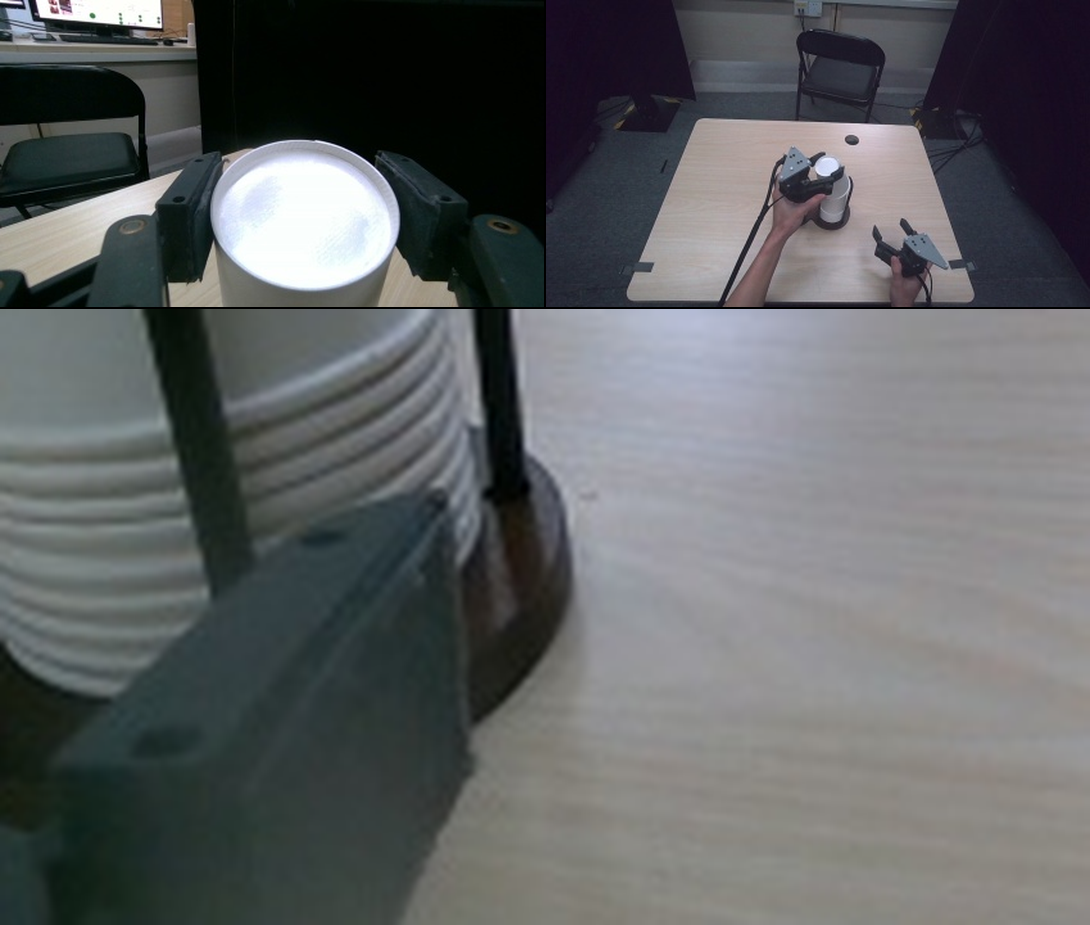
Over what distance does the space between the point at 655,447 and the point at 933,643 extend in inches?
3.37

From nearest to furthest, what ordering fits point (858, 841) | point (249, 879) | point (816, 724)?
1. point (249, 879)
2. point (858, 841)
3. point (816, 724)

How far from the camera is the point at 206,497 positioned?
0.177 meters

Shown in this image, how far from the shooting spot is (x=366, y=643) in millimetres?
89

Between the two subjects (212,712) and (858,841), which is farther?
(858,841)

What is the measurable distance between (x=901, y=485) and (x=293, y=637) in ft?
0.615

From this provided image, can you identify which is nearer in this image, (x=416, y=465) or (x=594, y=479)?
(x=416, y=465)

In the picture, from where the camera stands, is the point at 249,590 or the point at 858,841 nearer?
the point at 249,590

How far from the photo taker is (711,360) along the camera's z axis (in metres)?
0.305

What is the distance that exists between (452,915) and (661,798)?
1.27 inches

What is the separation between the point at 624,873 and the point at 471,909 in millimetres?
20

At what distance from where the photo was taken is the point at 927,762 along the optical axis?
7.46 inches

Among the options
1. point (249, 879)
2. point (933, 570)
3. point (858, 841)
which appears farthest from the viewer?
point (933, 570)

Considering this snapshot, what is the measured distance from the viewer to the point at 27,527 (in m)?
0.194

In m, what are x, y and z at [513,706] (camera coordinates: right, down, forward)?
(-0.004, 0.013, 0.213)

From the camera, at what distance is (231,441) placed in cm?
18.5

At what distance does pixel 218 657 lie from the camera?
8.4 cm

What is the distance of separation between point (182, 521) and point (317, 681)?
0.367ft

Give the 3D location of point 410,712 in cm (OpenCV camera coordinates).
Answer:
(-0.9, 0.6, 9.8)

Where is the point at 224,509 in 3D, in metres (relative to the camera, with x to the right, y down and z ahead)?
(-0.039, -0.014, 0.179)

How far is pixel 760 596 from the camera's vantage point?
22.8 cm

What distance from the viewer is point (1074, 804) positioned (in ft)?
0.581

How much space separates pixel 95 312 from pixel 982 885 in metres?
0.132
